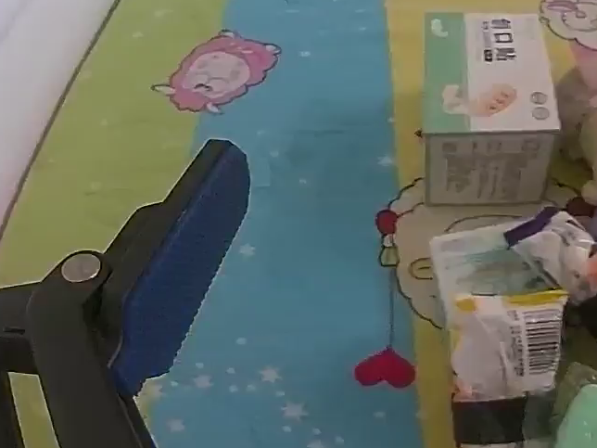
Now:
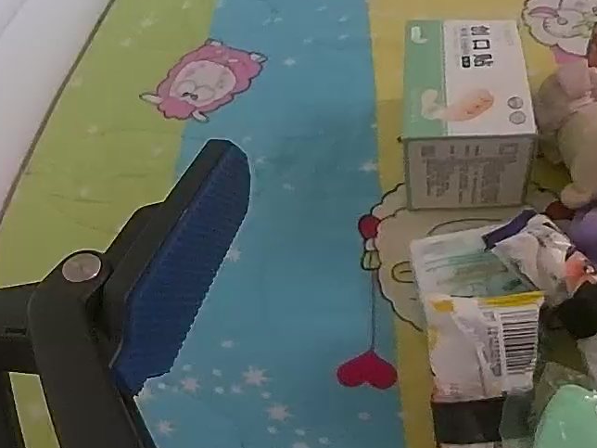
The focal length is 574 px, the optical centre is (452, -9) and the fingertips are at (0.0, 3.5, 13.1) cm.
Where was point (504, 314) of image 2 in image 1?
[526, 313]
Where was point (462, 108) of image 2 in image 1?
[484, 103]
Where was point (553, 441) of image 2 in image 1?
[576, 442]
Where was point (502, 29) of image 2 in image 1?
[524, 22]
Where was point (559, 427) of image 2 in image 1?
[582, 427]
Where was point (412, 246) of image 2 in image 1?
[431, 242]
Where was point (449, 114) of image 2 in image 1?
[471, 109]
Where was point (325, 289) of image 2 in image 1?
[341, 286]
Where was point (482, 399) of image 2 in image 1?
[504, 399]
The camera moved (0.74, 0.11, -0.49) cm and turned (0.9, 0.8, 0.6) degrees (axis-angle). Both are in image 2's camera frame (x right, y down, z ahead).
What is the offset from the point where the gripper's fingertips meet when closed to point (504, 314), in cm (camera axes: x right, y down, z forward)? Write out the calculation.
Same point in image 1: (526, 313)
Lens distortion: too large to triangulate
Depth ≈ 21.0 cm
Right of the camera ≈ 2.1 cm
Down from the camera ≈ 13.4 cm
From the fingertips = (right, down, depth) - fingertips = (2.1, 13.4, 21.0) - (0.0, 3.5, 13.1) = (2.1, 9.9, 7.9) cm
Between the fingers? no
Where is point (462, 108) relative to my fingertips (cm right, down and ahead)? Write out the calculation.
Same point in image 1: (484, 103)
Lens distortion: small
Without the rotation = (484, 103) rotated by (-0.9, -0.8, -0.6) degrees = (477, 112)
Shift in x = 477 - 462 = 15 px
Pixels from centre = 477 - 452 = 25 px
Depth = (focal length * move right - pixels from centre * move ahead) / shift = (574 * 0.74 - 25 * (-0.49)) / 15 = (424.76 - (-12.25)) / 15 = 437.01 / 15 = 29.1 cm
Right of the camera = (x - centre x) * depth / focal length = (462 - 452) * 29.1 / 574 = 0.5 cm
Down from the camera = (y - centre y) * depth / focal length = (108 - (-9)) * 29.1 / 574 = 5.9 cm
From the fingertips = (right, down, depth) - fingertips = (0.5, 5.9, 29.1) - (0.0, 3.5, 13.1) = (0.5, 2.4, 16.0) cm
Between the fingers? no
